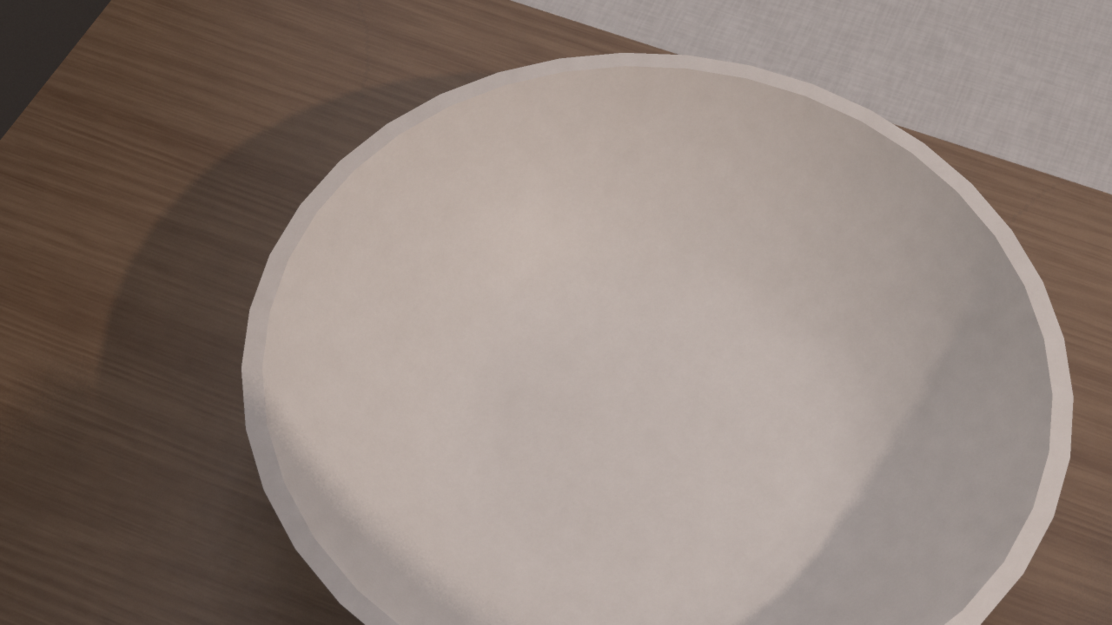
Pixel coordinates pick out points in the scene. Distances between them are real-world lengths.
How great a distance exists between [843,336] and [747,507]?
0.035 meters

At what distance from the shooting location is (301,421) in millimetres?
294

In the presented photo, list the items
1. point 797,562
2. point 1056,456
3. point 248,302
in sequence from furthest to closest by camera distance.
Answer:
point 248,302 > point 797,562 > point 1056,456

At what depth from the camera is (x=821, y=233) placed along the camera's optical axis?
0.328 m

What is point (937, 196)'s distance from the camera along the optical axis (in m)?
0.315

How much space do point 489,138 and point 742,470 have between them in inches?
2.66

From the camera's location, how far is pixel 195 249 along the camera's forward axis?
1.120 feet

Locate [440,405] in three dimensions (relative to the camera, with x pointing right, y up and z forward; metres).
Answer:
(-0.018, -0.015, 0.318)

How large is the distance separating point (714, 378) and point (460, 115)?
0.059 m

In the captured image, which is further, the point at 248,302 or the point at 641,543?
the point at 248,302

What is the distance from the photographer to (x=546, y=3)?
167.0cm

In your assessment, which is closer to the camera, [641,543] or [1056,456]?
[1056,456]

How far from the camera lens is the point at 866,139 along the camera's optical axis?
12.62 inches

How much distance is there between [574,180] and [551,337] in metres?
0.027

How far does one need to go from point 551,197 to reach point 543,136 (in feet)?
0.034

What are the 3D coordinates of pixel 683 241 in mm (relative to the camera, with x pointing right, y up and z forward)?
(21, 12, 334)

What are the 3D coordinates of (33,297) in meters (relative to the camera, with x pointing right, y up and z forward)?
(-0.087, 0.003, 0.334)

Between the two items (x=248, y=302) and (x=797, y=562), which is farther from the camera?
(x=248, y=302)

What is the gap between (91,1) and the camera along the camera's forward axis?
1.211ft

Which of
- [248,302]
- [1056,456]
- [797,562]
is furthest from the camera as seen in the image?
[248,302]

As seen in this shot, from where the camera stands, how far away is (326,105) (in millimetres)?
362

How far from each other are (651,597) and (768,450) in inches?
1.29

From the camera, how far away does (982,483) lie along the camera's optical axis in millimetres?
296
